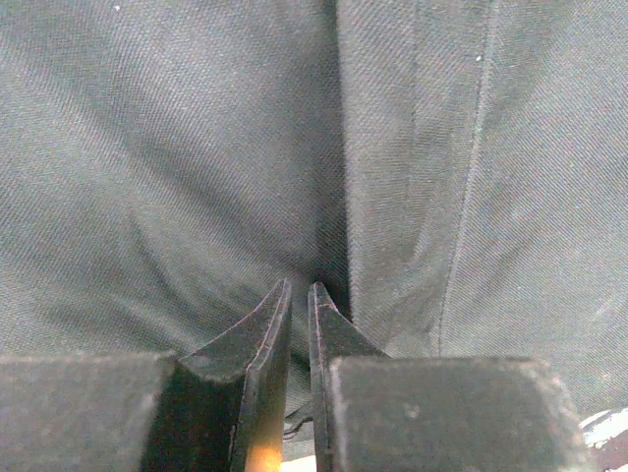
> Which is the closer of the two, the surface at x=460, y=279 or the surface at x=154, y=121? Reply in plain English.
That's the surface at x=154, y=121.
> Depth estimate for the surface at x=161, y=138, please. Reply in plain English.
Close to 0.120 m.
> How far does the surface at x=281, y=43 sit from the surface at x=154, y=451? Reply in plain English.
I get 0.109 m.
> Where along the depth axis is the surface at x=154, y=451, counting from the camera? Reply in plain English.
Estimated at 0.035 m.
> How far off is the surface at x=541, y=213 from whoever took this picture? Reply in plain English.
It's 0.152 m away.
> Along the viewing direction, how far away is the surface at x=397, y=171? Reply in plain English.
Roughly 0.128 m from the viewpoint.
